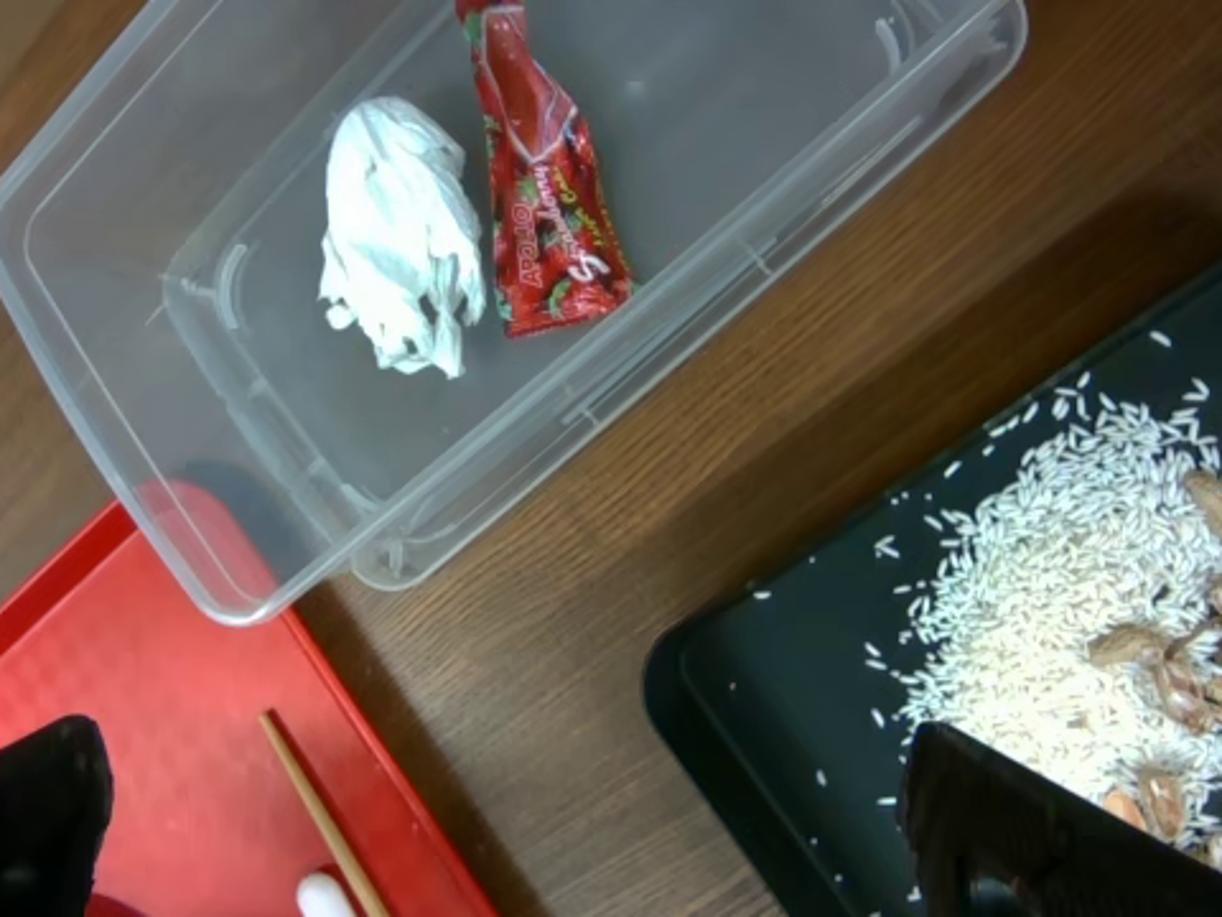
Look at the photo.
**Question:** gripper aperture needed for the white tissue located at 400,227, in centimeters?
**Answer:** 6.0 cm

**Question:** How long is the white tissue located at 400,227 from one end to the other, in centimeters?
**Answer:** 10.3 cm

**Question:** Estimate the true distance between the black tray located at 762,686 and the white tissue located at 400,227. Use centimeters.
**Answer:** 22.0 cm

